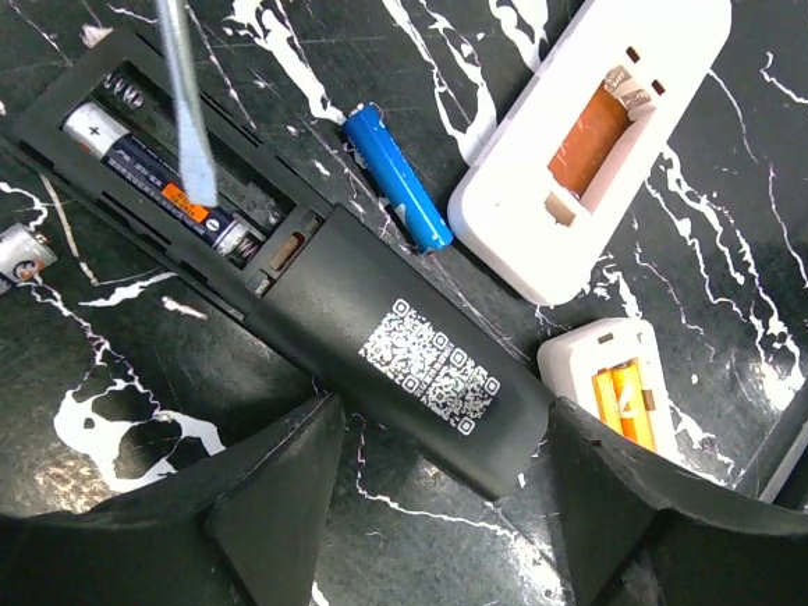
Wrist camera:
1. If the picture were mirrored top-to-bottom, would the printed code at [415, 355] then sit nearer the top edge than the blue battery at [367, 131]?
yes
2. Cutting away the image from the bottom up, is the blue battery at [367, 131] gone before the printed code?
no
